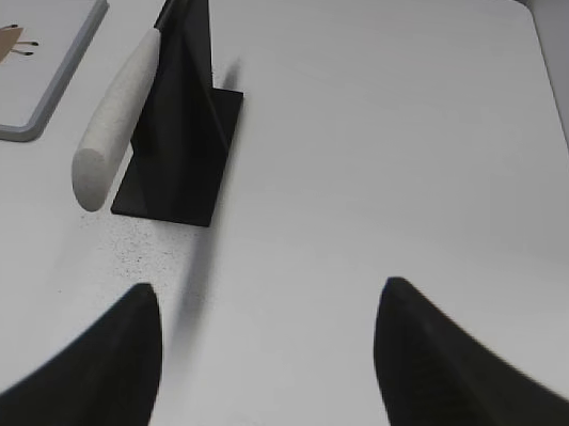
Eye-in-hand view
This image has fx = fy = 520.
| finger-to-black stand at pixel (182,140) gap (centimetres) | 29.8 |
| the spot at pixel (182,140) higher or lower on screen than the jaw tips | higher |
